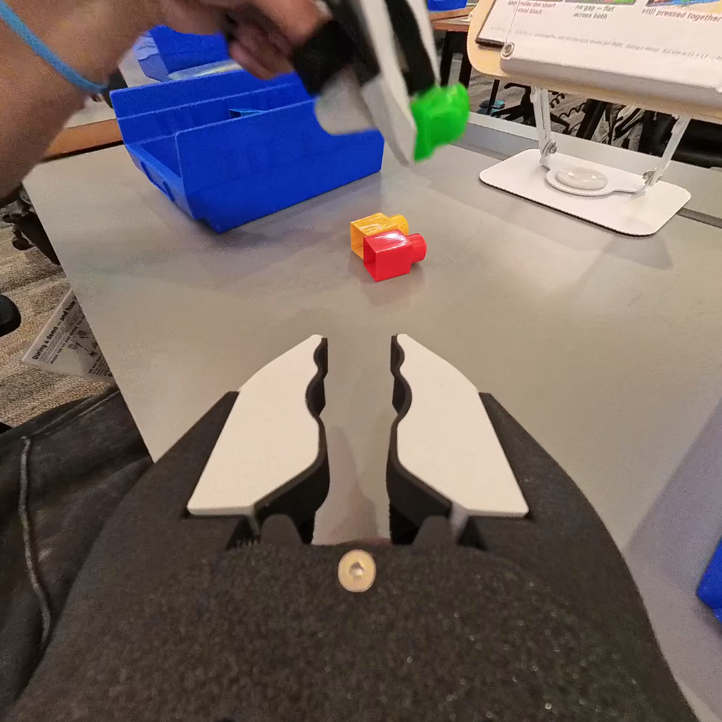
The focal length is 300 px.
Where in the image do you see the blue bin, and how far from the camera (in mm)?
(250, 156), 317 mm

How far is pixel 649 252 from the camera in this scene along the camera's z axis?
1.039 ft

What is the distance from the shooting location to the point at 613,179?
411 mm

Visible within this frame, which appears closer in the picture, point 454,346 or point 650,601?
point 650,601

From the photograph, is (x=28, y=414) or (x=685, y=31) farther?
(x=28, y=414)

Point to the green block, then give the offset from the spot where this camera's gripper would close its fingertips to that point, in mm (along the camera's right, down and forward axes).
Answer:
[439, 117], offset (52, -149, 55)

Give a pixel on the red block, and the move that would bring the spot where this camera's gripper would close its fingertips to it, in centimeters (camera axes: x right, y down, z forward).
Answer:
(390,254), offset (2.8, -8.9, 13.6)

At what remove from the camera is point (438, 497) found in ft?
0.212

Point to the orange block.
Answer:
[373,230]

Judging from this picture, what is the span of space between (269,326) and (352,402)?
0.346 feet

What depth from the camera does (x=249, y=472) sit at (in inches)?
2.71

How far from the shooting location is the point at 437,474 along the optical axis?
0.069 metres

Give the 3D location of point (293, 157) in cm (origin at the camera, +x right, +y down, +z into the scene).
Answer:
(-7.8, -23.6, 35.0)

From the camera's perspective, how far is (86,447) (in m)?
0.264

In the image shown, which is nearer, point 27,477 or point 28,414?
point 27,477

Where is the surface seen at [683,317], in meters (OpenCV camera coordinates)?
(0.275, -0.037, 0.259)

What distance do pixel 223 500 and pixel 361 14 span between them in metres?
0.224

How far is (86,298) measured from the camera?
0.947ft

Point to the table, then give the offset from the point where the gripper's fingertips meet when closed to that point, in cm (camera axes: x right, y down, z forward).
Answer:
(547,312), offset (16.4, -3.3, 12.3)

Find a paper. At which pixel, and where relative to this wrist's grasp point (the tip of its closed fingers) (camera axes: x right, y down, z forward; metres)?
(64, 343), offset (-0.567, -0.023, 0.437)

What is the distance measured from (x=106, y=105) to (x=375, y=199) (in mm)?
628

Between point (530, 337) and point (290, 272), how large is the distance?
230 mm

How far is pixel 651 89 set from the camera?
25.4 centimetres
